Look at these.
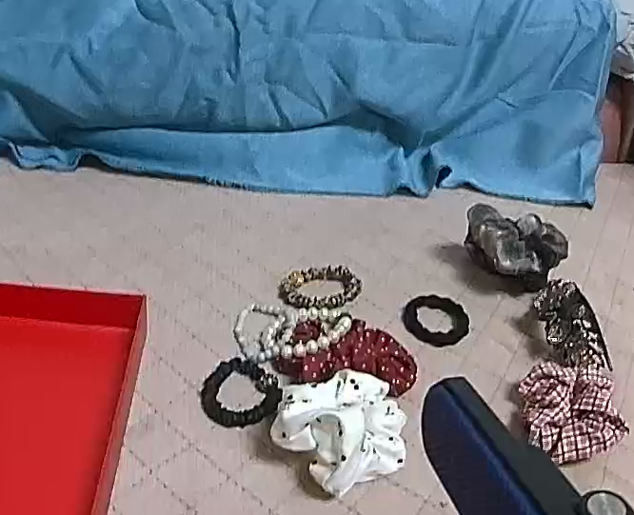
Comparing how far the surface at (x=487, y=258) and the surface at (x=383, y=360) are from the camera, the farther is the surface at (x=487, y=258).
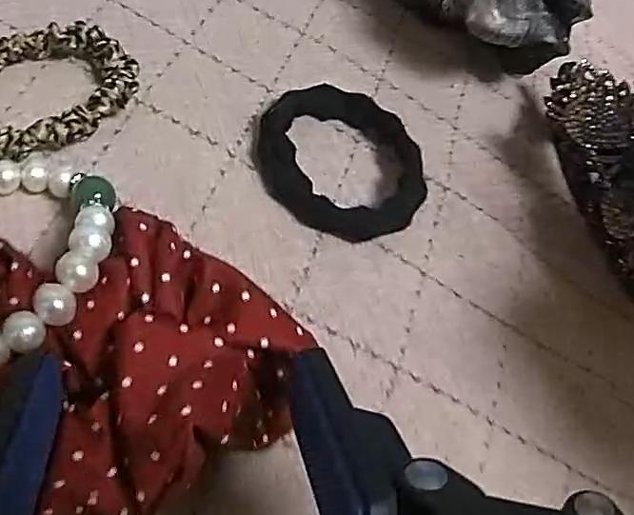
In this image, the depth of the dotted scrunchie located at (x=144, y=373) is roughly 11 centimeters.
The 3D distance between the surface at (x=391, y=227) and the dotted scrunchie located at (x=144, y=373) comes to 9 centimeters.
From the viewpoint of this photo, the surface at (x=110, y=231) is 13 centimeters away.
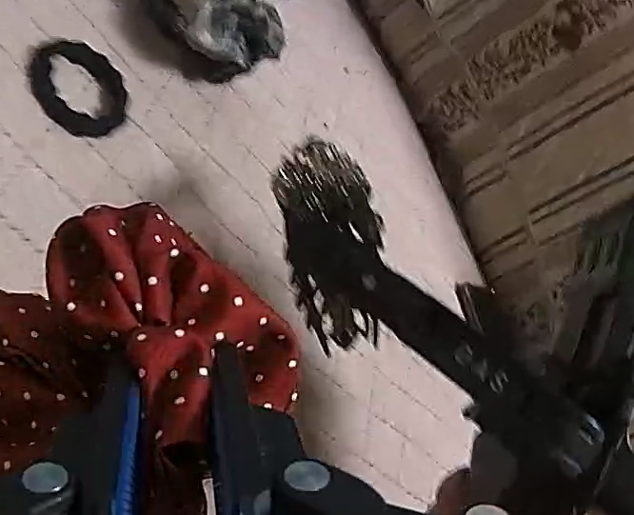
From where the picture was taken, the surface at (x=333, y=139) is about 46 centimeters away.
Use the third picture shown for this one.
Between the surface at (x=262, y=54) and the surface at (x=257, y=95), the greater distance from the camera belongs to the surface at (x=257, y=95).
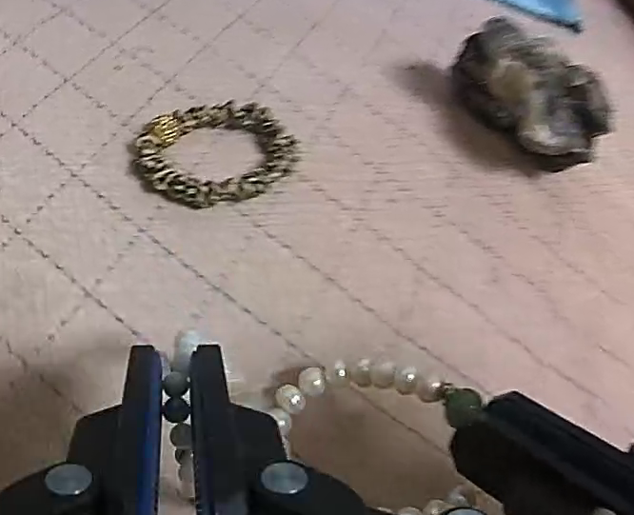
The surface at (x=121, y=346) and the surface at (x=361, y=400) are 9 centimeters apart.
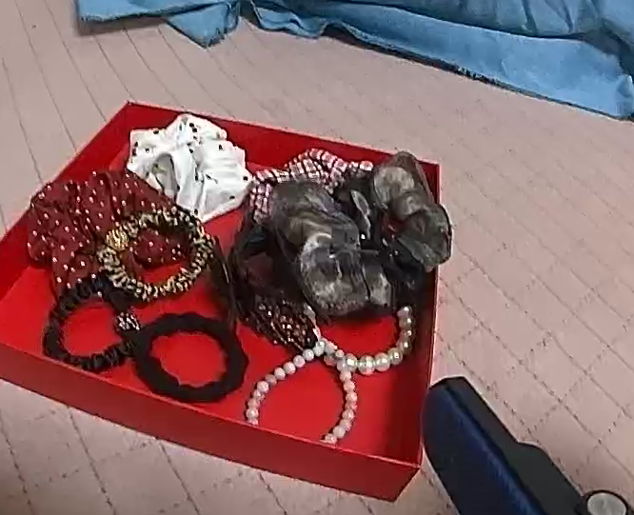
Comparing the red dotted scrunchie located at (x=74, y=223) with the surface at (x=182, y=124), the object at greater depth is the surface at (x=182, y=124).
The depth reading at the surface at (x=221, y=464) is 26 centimeters.
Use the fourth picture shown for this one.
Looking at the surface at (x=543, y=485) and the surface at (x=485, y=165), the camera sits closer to the surface at (x=543, y=485).
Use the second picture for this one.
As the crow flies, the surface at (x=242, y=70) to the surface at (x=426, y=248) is 9 centimeters.
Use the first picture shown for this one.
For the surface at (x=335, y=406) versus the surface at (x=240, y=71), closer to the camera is the surface at (x=335, y=406).
